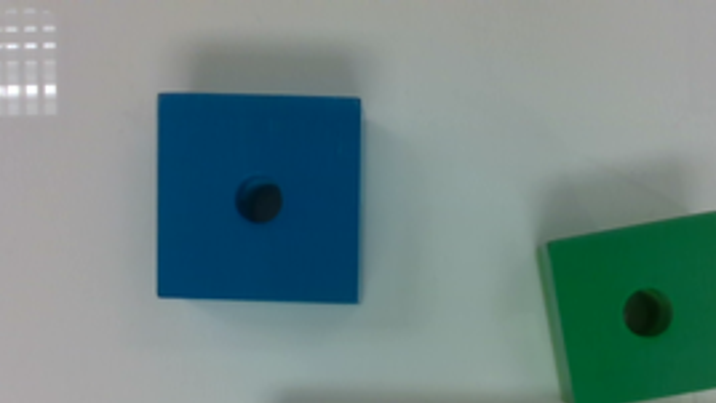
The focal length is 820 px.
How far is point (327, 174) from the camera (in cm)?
27.7
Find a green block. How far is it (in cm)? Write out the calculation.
Location: (645, 310)
Edge pixels: (628, 232), (658, 397)
Apparent size = sqrt((658 - 628)^2 + (397 - 232)^2) = 168 px
Real size ≈ 5.7 cm
Depth = focal length * real size / apparent size = 820 * 5.7 / 168 = 27.8 cm
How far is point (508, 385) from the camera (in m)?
0.308
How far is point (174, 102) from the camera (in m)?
0.277
